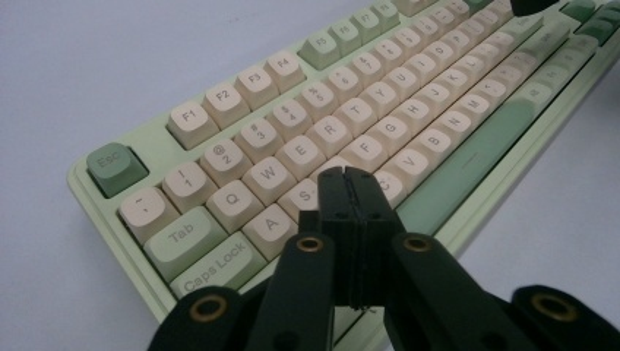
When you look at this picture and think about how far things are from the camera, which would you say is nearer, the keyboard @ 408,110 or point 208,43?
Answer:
keyboard @ 408,110
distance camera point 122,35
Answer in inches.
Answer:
9.5
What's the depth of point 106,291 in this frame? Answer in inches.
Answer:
5.4
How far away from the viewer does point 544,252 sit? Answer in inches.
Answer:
6.0
